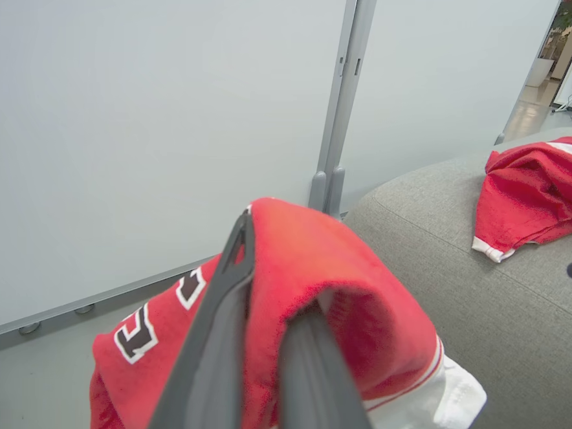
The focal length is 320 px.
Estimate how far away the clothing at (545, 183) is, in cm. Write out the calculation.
Actual size ≈ 11.6 cm
Opposite edges: (533, 144), (561, 236)
Size in the image = √((561 − 533)² + (236 − 144)²) = 96 px
Distance = focal length × actual size ÷ size in the image = 320 × 11.6 ÷ 96 = 38.7 cm
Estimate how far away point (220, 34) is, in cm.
49.7
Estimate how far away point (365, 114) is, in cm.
77.4
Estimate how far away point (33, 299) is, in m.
0.53
